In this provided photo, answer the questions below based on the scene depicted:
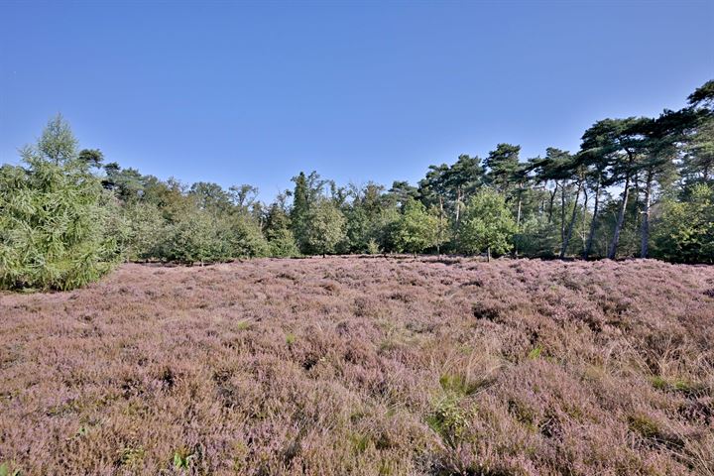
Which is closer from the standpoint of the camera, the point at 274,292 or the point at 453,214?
the point at 274,292

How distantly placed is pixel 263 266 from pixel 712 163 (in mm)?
36661

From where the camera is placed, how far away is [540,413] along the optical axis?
2.78 m

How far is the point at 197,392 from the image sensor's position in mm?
3215

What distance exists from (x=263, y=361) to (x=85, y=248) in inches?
452

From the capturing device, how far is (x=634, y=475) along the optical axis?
1.98 meters

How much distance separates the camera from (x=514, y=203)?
44.1 metres

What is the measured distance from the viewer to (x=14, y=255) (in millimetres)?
8992

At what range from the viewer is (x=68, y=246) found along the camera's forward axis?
10547 millimetres

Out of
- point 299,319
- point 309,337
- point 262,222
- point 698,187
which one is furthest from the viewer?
point 262,222

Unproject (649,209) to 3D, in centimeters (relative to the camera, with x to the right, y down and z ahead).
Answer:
(2654, -257, 2527)

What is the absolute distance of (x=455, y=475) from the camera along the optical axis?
7.07 feet

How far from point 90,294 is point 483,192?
30.0 metres

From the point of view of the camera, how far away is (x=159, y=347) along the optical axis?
15.0 ft

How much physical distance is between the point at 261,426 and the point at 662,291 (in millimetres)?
10873

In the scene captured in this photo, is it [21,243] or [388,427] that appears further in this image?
[21,243]

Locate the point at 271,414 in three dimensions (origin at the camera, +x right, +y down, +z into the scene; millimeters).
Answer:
(-862, 1769, 2795)

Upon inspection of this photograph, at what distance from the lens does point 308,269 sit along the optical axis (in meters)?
17.6

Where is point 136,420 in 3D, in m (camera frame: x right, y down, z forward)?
(-2.10, 1.74, 2.64)

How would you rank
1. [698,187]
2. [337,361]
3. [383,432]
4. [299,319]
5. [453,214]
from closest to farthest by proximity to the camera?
[383,432] → [337,361] → [299,319] → [698,187] → [453,214]

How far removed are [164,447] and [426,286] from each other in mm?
9428

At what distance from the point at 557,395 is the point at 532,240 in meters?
37.0

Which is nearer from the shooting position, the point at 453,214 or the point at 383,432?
the point at 383,432
